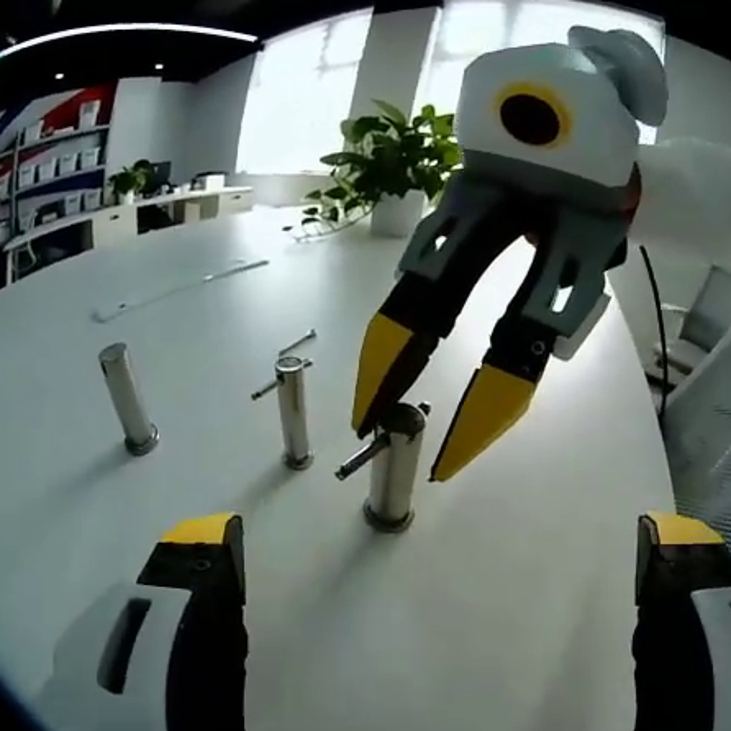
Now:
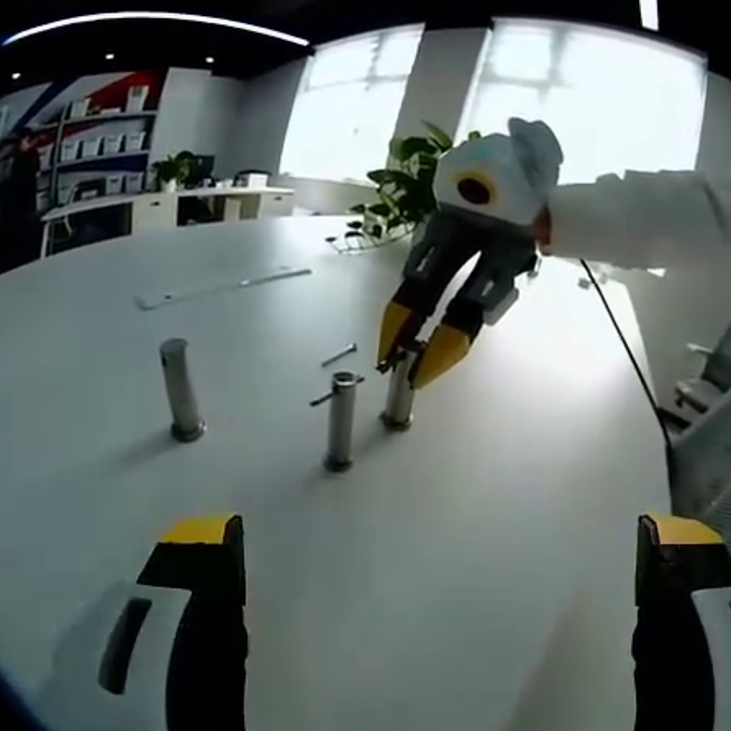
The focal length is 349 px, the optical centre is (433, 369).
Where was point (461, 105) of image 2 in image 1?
[414, 85]
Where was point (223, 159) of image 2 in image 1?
[179, 164]
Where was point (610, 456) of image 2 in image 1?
[599, 422]
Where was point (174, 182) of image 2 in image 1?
[132, 193]
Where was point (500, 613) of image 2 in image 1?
[497, 613]
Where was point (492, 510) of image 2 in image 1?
[476, 495]
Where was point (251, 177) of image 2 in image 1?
[208, 179]
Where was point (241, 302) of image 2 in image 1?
[196, 301]
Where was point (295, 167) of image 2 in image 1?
[251, 165]
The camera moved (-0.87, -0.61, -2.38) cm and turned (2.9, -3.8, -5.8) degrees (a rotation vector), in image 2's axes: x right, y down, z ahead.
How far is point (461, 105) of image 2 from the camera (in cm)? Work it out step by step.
In image 1: (414, 85)
Lens distortion: too large to triangulate
Depth ≈ 216.2 cm
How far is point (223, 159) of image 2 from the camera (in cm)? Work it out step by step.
In image 1: (179, 164)
Lens distortion: too large to triangulate
Depth ≈ 382.9 cm
